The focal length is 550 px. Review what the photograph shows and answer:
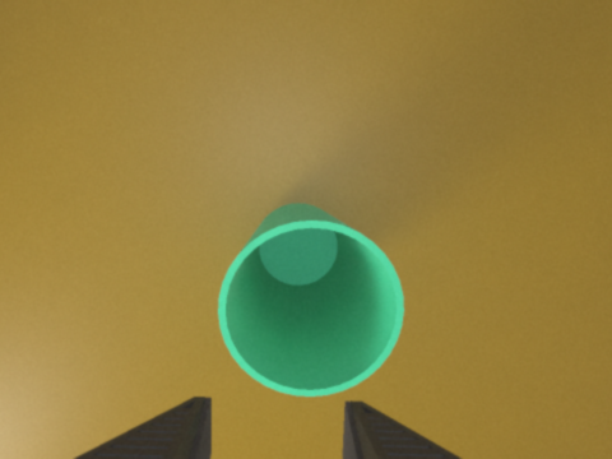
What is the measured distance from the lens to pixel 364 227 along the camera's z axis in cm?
33.6

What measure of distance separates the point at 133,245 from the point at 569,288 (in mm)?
269

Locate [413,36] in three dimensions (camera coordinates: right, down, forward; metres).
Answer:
(0.060, -0.109, 0.315)

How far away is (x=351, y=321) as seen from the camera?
0.271m

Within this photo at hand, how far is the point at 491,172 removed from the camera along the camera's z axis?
334 mm

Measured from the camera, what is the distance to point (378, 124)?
324 mm

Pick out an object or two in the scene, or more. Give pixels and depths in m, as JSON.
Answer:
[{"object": "cup", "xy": [310, 304], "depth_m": 0.311}]

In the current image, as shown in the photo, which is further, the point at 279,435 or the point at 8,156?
the point at 279,435

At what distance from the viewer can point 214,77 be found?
0.313m

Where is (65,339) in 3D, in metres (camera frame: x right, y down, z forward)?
(-0.152, 0.070, 0.340)

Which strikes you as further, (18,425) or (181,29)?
(18,425)

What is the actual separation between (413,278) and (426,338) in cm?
4.1

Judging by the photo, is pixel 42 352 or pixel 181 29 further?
pixel 42 352

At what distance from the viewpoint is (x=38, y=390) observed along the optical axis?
346 mm

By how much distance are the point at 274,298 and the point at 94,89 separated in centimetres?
15.8

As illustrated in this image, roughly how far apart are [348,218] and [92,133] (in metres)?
0.159

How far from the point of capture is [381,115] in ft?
1.060

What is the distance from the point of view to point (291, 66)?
0.314m
